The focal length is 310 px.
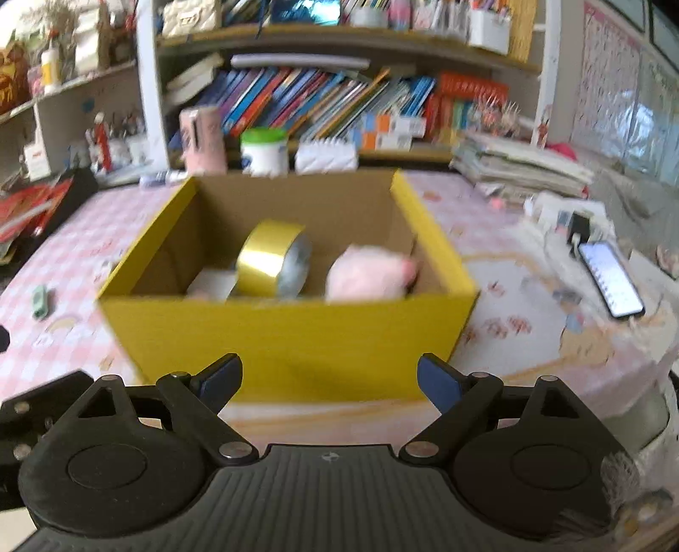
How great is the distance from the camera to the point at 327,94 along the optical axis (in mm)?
666

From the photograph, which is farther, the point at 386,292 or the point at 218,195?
the point at 218,195

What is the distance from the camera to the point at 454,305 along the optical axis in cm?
18.3

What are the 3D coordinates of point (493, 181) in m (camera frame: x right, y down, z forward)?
(0.336, -0.203, 0.558)

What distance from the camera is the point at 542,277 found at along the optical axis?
399 millimetres

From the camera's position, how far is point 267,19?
51.6cm

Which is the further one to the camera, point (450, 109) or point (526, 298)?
point (450, 109)

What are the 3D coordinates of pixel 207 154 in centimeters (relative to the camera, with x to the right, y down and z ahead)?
(-24.0, -25.4, 56.7)

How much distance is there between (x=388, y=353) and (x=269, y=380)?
3.41 inches

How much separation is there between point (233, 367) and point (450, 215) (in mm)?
516

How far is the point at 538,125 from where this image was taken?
0.639 meters

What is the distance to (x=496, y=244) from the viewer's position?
0.468m

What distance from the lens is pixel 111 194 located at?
2.048 ft

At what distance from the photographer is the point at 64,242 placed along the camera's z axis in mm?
458

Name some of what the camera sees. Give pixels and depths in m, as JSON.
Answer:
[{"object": "gold tape roll", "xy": [274, 266], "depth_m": 0.287}, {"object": "pink plush", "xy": [369, 276], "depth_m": 0.270}, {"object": "yellow box", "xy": [289, 336], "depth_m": 0.187}]

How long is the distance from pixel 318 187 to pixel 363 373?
0.224 metres

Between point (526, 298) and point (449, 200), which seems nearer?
point (526, 298)
